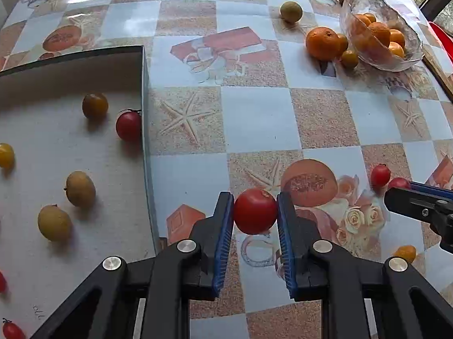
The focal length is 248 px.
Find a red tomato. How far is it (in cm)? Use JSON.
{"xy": [255, 210], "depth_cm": 11.1}
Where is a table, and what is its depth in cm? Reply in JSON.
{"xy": [253, 109], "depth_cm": 21.8}
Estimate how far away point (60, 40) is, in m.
0.196
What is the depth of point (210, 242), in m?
0.083
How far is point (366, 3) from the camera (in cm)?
30.1
